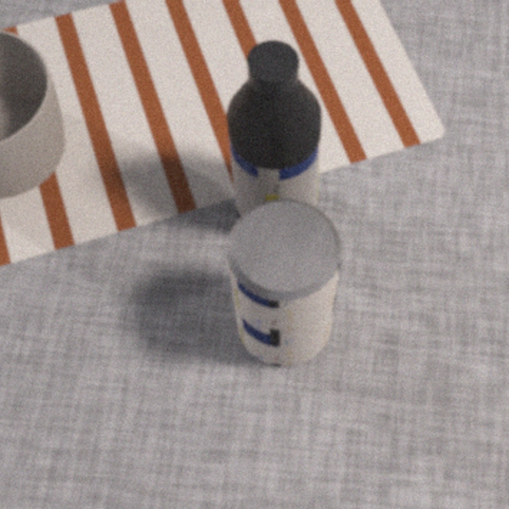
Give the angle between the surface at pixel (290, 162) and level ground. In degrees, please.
about 90 degrees
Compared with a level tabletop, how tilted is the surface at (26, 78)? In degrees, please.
about 84 degrees
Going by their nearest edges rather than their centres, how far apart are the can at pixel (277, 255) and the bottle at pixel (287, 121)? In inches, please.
about 1.2 inches
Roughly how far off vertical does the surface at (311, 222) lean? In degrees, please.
about 90 degrees
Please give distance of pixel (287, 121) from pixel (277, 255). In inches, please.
about 3.3 inches
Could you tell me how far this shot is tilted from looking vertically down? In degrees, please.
about 26 degrees
